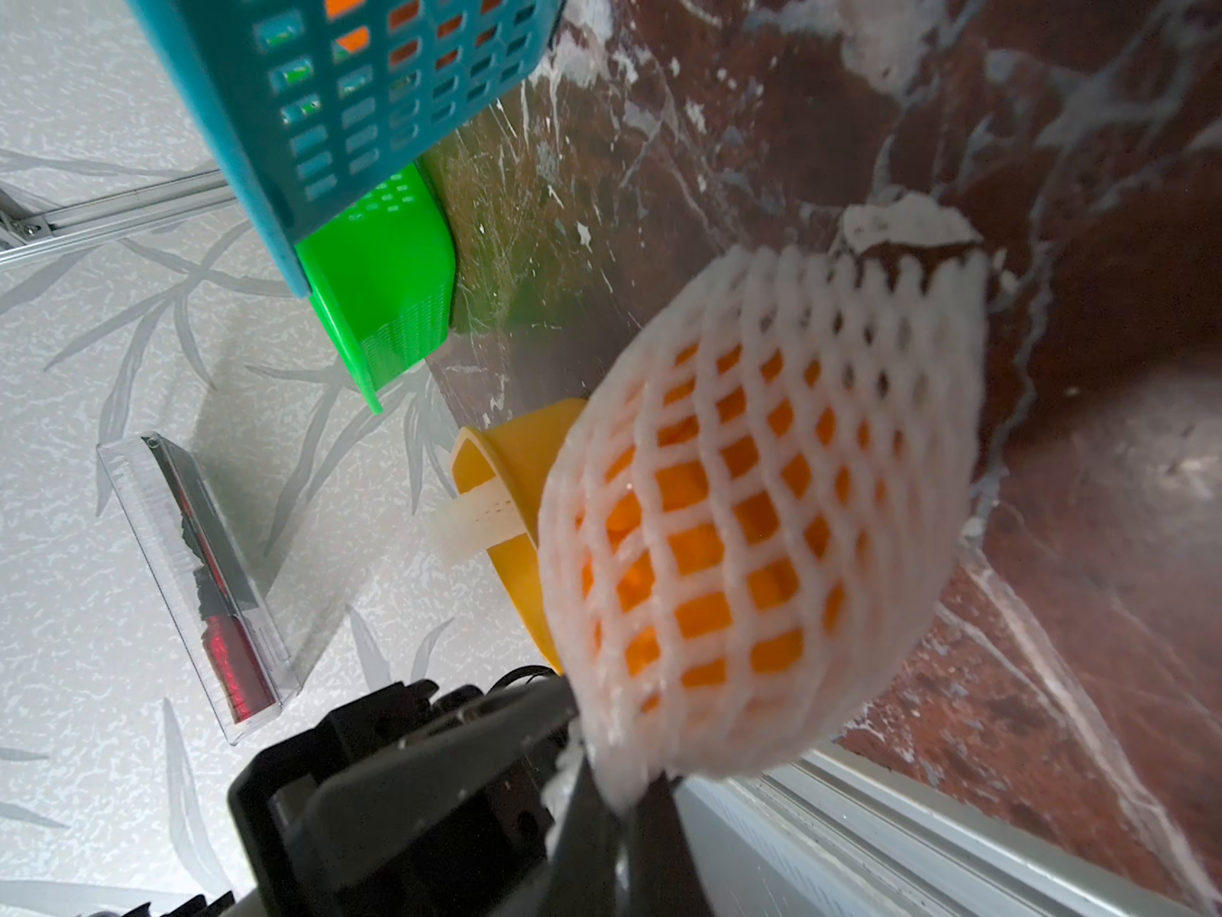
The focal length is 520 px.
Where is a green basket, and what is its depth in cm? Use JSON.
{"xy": [376, 259], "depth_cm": 32.6}
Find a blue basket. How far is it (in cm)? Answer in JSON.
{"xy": [325, 90], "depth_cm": 10.6}
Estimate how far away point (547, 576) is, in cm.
9.5
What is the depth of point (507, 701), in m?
0.15
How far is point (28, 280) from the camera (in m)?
0.67
